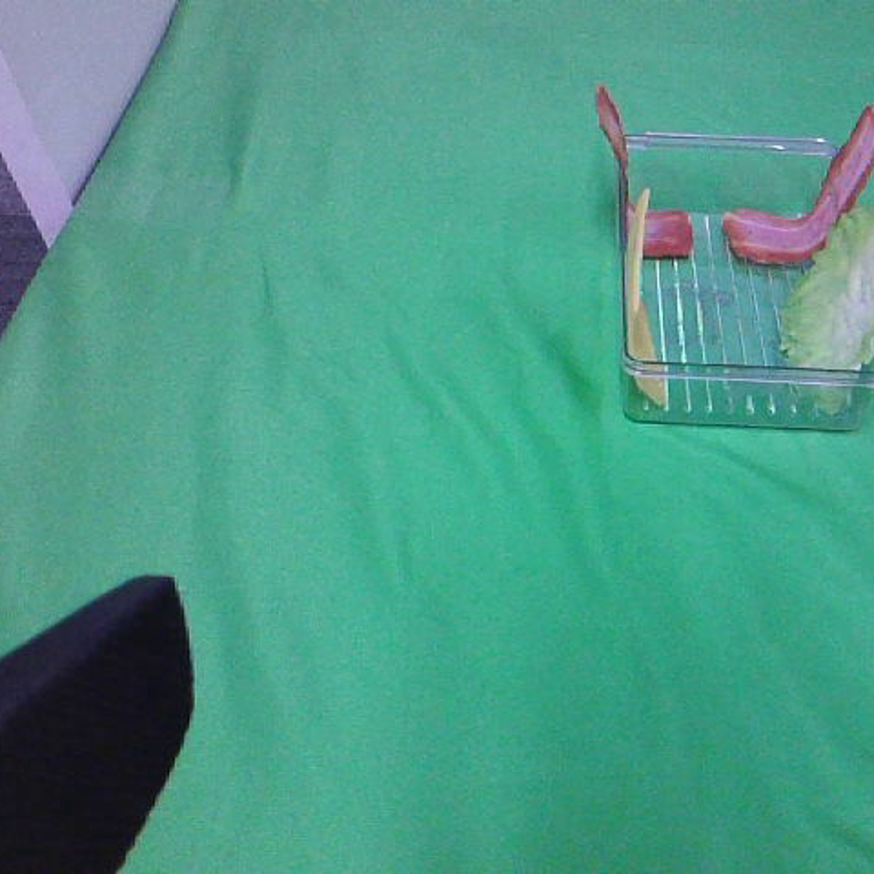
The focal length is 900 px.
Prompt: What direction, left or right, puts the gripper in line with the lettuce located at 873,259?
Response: right

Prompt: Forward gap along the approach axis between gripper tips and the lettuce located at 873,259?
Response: 34.8 cm

